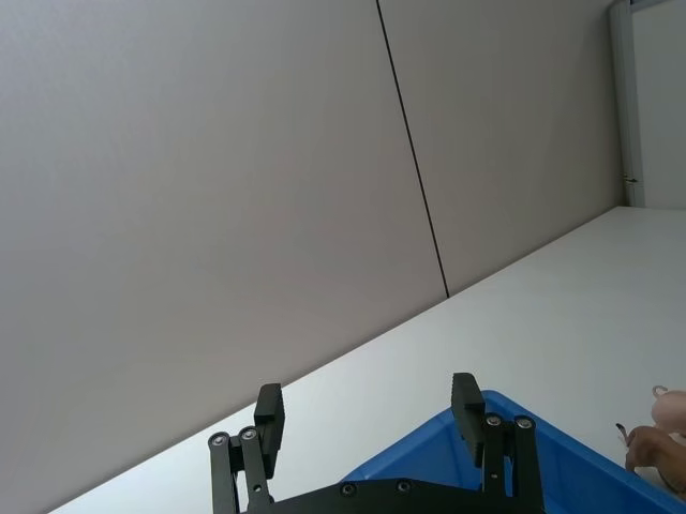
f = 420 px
From where the picture was taken, the spot at (202, 321) is about 19.7 inches away.
Going straight from the spot at (202, 321) to the spot at (623, 487) covers 16.6 inches.
In the real scene, the spot at (432, 160) and the spot at (361, 254) are separated by 6.8 inches, point to point.
Seen from the camera, the spot at (14, 186) lies at a depth of 15.8 inches.
Measured from the camera, the spot at (361, 254) is 23.0 inches away.
The distance between the lens and the spot at (509, 53) is 25.0 inches.
Measured in 3D, the distance from the spot at (641, 283) to the spot at (509, 53) is 15.0 inches.
